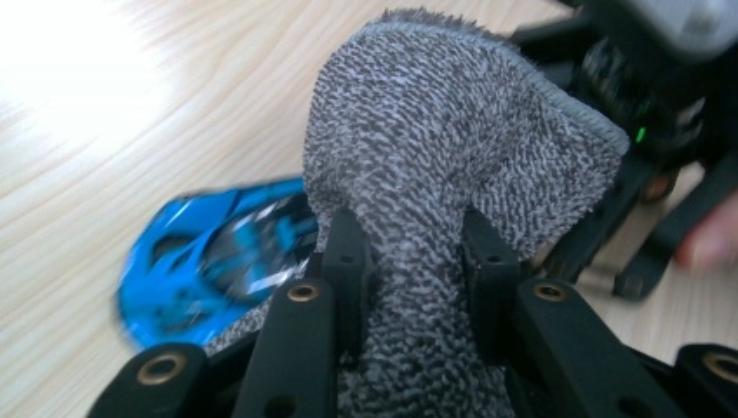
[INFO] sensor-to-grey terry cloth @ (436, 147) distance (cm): 9.0
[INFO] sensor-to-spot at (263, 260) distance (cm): 13.8
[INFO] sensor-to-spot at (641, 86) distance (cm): 12.9
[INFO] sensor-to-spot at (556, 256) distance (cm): 12.3
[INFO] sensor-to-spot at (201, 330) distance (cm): 12.7
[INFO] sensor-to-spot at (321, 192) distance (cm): 10.7
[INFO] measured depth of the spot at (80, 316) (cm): 14.4
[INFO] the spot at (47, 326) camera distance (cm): 14.0
